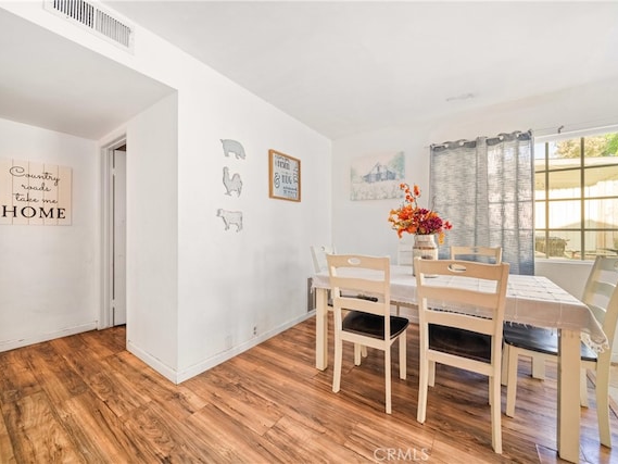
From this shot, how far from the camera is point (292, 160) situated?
3035 mm

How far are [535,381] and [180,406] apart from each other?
252 centimetres

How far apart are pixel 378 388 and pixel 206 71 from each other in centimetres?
279

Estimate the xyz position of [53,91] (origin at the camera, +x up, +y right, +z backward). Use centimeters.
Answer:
(105, -191, -194)

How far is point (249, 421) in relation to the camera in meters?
1.54

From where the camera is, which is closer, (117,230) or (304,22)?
(304,22)

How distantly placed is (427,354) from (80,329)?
3531 millimetres

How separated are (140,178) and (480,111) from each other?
3.49 m

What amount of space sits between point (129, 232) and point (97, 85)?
1206 millimetres

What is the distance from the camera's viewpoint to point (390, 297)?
1.68 meters

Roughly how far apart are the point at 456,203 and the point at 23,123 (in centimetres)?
447

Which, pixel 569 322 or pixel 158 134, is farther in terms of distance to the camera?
pixel 158 134

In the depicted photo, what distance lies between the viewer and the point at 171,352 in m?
1.98

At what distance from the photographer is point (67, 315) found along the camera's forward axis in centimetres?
281

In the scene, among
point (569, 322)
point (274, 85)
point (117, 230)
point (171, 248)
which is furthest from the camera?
point (117, 230)

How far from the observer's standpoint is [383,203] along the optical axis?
3395mm

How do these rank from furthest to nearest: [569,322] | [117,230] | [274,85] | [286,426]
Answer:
[117,230]
[274,85]
[286,426]
[569,322]

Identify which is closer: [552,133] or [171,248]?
[171,248]

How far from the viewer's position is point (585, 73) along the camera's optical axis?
2.18m

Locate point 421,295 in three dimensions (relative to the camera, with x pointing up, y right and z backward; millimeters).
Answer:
(-354, 638, -1455)

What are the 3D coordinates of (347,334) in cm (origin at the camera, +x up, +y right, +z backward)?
(-71, 26, -179)

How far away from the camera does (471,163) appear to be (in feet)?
9.06

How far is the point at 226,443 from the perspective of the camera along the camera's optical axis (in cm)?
138
